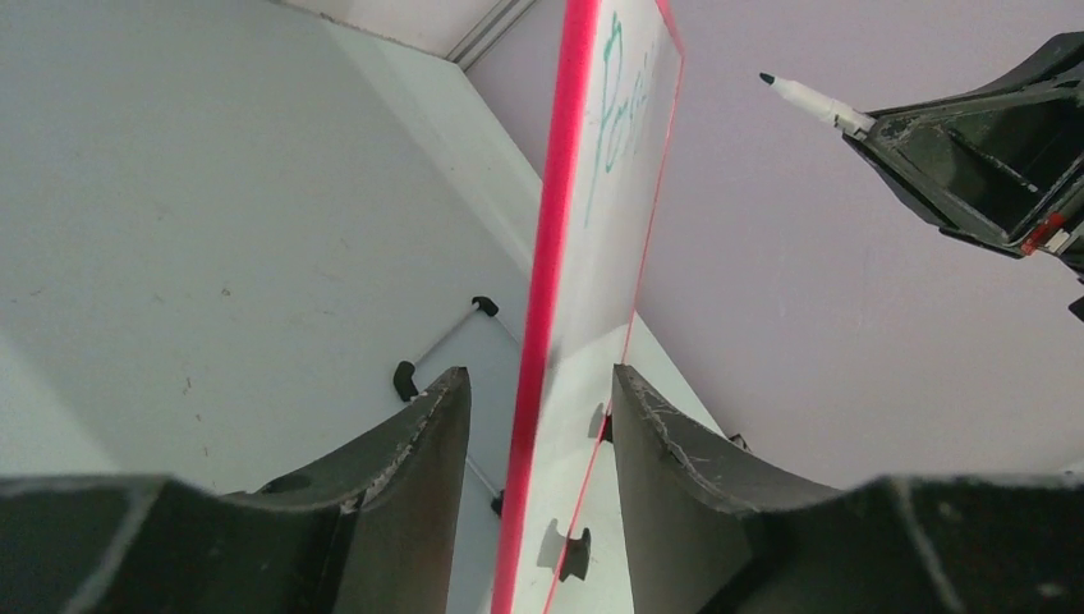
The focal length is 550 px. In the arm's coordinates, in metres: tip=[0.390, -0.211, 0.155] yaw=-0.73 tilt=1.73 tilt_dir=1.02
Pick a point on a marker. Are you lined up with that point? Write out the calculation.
Marker: at (834, 111)
Where the gripper would land if lowered vertically: (540, 378)
Gap right in the picture ≈ 0.063 m
Gap up in the picture ≈ 0.134 m
Picture right, in the arm's axes = (cos(yaw), sin(yaw)) = (cos(-0.73), sin(-0.73)) = (0.745, -0.667)
Picture up, in the arm's axes = (-sin(yaw), cos(yaw)) = (0.667, 0.745)
Move = gap right * picture right + gap up * picture up = 0.063 * (0.745, -0.667) + 0.134 * (0.667, 0.745) = (0.136, 0.058) m
Goal = tip + move = (0.390, -0.211) + (0.136, 0.058) = (0.526, -0.153) m
Length of the move = sqrt(0.136^2 + 0.058^2) = 0.148 m
Lined up (within 0.02 m)? 0.148 >= 0.02, so no
